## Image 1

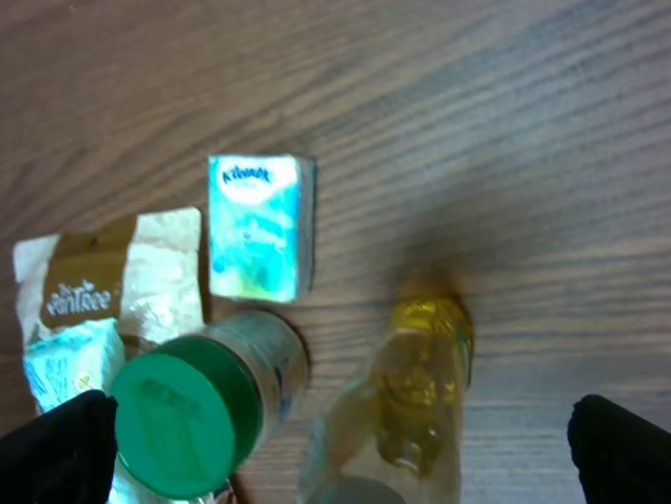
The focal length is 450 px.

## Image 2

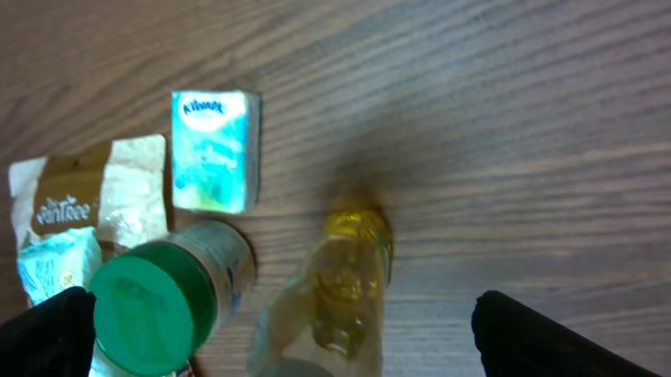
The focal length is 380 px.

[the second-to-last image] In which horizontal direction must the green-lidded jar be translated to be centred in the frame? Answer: right
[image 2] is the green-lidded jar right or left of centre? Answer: left
